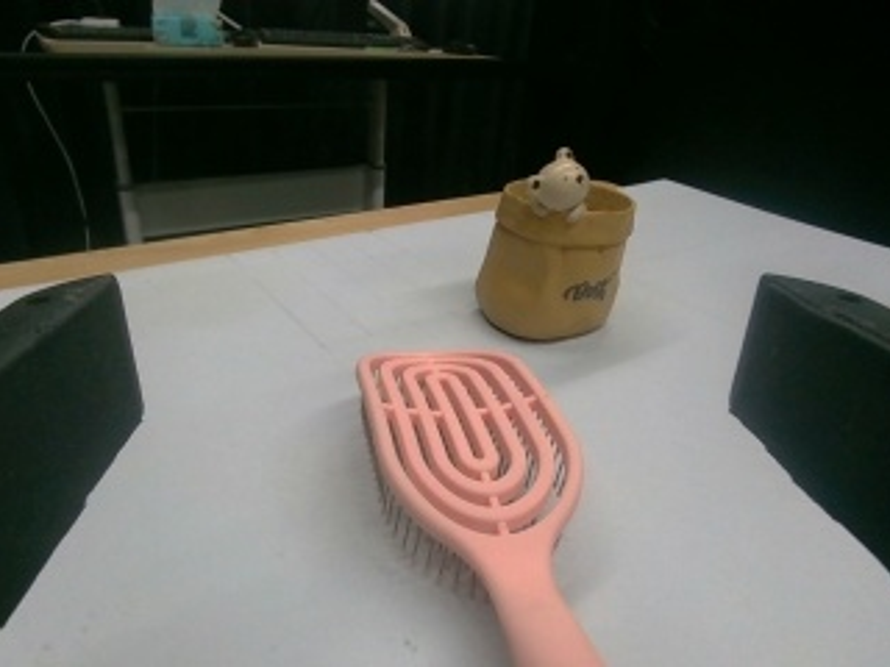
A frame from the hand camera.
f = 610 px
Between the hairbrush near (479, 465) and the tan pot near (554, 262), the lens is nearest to the hairbrush.
